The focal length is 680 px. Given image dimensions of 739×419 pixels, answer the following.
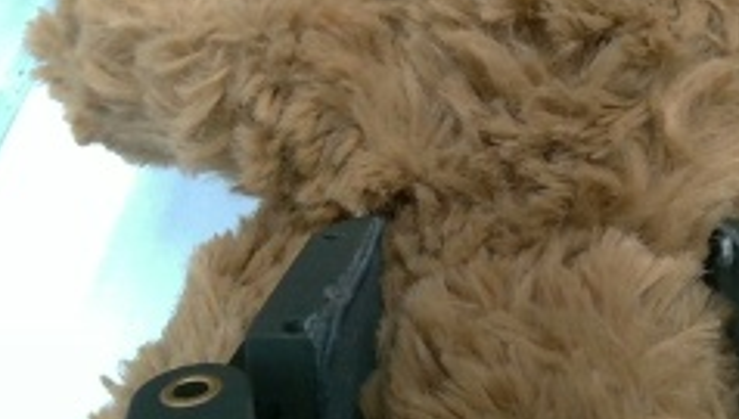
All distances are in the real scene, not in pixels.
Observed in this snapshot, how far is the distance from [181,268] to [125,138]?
76mm

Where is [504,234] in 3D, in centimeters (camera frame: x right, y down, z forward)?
(2.0, 0.4, 9.6)

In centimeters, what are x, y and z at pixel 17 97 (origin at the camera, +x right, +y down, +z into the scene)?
(-12.1, -3.9, 26.0)

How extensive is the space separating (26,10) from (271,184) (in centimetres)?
20.5

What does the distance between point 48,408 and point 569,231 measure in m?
0.17

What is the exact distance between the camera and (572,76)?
0.10m

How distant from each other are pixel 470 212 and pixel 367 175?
0.02 meters

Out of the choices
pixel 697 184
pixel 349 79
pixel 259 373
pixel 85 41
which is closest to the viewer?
pixel 259 373

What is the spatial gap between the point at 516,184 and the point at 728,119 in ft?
0.11

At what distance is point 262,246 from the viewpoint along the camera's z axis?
115 millimetres

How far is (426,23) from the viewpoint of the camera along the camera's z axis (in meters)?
0.11

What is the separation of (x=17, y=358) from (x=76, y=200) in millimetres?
52

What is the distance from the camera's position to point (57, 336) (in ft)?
0.71

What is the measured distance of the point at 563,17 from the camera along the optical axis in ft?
0.33

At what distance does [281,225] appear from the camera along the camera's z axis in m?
0.12

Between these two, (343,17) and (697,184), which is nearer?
(697,184)

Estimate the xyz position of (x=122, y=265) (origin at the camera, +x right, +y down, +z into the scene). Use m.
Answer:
(-0.074, 0.017, 0.222)

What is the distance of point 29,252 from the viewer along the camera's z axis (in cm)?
23.1

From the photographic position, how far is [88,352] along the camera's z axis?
212mm

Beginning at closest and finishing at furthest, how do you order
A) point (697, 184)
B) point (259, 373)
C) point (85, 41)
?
point (259, 373)
point (697, 184)
point (85, 41)

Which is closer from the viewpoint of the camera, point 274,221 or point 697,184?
point 697,184

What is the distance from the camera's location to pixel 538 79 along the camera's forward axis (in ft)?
0.34
